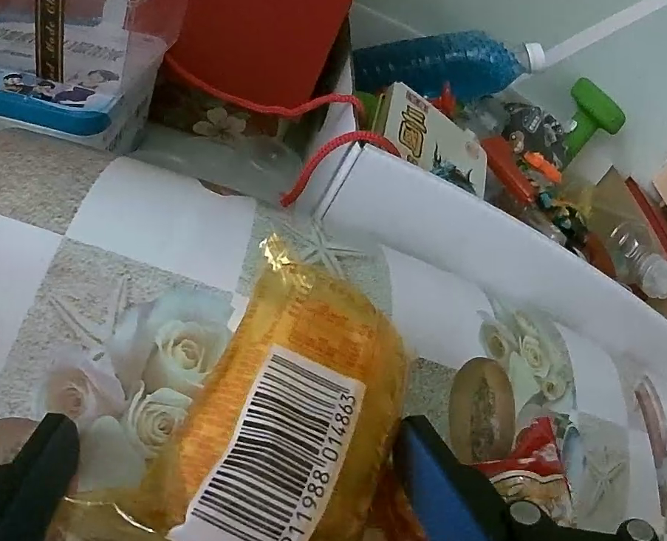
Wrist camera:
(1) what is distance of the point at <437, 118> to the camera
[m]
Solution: about 0.330 m
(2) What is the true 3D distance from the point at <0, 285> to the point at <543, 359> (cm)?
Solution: about 24.0 cm
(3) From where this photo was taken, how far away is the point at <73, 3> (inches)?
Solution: about 6.4 in
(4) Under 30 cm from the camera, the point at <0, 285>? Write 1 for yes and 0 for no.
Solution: 1
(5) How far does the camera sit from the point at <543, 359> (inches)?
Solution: about 8.4 in
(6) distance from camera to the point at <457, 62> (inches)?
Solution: about 15.5 in
